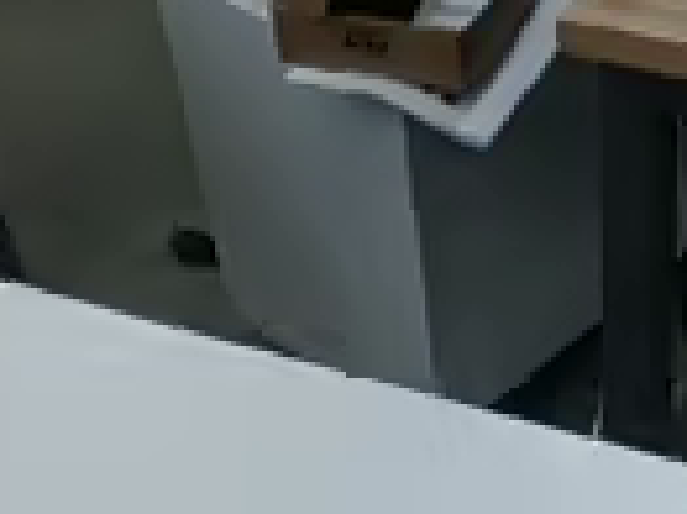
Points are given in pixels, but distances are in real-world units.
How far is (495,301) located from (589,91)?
0.877 feet

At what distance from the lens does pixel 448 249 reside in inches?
69.09

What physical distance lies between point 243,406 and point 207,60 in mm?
1171

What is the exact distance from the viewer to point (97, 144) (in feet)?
8.550

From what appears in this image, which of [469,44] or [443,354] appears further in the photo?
[443,354]

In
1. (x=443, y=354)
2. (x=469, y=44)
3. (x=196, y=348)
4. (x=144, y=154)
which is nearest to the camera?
(x=196, y=348)

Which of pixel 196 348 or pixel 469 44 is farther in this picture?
pixel 469 44

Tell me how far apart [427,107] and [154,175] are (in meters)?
1.039

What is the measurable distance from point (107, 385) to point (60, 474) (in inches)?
2.23

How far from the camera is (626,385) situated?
1433 mm

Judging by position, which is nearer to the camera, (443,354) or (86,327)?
(86,327)

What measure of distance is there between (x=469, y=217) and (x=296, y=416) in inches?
42.07

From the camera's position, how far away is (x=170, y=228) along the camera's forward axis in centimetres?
238.9

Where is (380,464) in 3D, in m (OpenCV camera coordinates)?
(0.015, 0.088, 0.676)

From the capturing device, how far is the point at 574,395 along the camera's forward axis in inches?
78.24

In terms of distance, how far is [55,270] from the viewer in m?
2.353

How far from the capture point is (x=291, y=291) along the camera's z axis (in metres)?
2.000

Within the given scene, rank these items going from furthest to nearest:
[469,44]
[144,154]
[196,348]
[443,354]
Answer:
[144,154] → [443,354] → [469,44] → [196,348]

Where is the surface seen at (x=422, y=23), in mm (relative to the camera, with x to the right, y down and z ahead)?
(74, -220, 1510)

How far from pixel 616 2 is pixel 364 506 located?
0.649 m

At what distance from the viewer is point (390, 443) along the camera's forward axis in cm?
68.5

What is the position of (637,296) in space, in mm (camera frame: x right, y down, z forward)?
(253, 33, 1356)

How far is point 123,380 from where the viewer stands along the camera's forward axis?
2.437 ft
